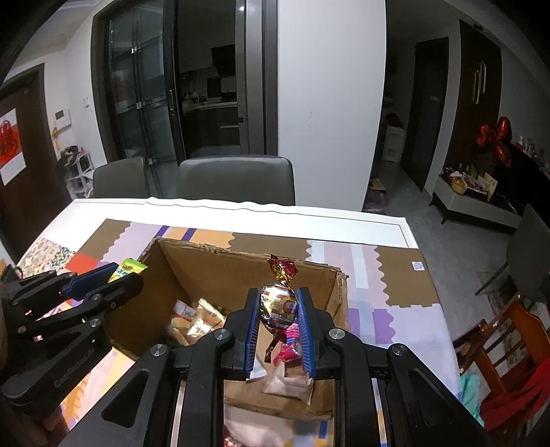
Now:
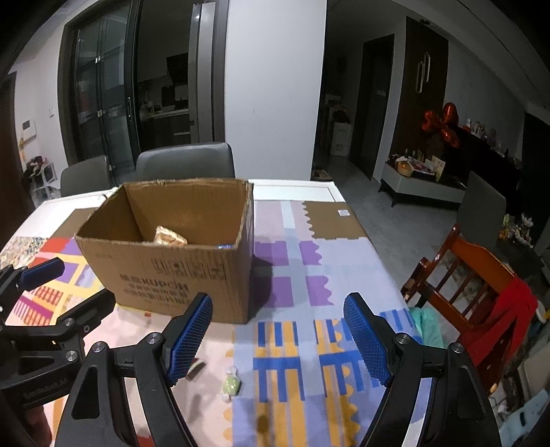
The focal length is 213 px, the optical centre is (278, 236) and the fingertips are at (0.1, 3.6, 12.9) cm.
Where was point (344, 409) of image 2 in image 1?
out of view
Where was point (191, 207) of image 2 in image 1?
[255, 279]
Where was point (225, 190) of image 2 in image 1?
[306, 273]
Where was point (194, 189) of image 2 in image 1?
[260, 266]
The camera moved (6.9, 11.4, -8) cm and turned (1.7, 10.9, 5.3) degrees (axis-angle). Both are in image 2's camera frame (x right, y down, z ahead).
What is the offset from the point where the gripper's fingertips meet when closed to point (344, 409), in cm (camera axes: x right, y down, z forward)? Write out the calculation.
Match in image 1: out of view, so can't triangulate
Depth by eye ≈ 18.7 cm
Right of the camera ≈ 8.2 cm
Down from the camera ≈ 21.3 cm
From the fingertips = (right, down, depth) - fingertips = (8.2, 21.3, 18.7) - (0.1, 3.6, 12.9) = (8.1, 17.7, 5.8) cm
Is that point where the fingertips would close? no
